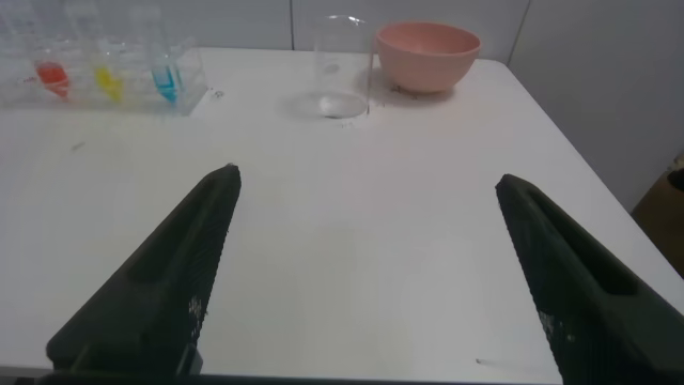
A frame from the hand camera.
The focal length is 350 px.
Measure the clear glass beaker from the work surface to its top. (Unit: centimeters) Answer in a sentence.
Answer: Its top is 10 centimetres up.
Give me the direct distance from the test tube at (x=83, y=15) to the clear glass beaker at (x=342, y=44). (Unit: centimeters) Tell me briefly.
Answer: Approximately 30 centimetres.
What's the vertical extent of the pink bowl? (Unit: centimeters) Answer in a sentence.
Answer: It stands 7 centimetres high.
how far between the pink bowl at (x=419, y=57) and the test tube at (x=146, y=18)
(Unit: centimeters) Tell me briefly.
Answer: Somewhere around 32 centimetres.
